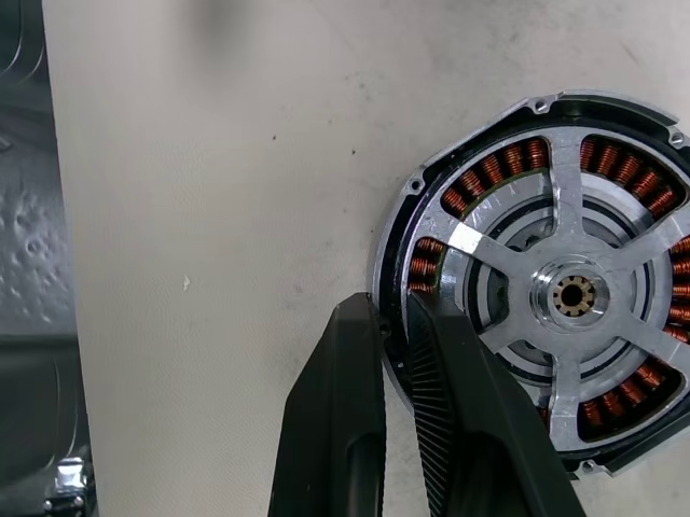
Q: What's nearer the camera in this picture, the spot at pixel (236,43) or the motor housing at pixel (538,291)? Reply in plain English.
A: The motor housing at pixel (538,291).
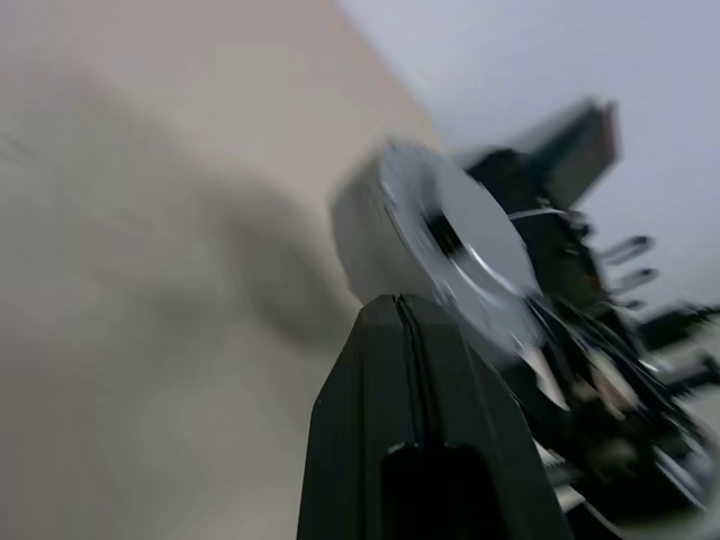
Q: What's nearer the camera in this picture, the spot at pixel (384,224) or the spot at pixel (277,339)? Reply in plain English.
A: The spot at pixel (384,224).
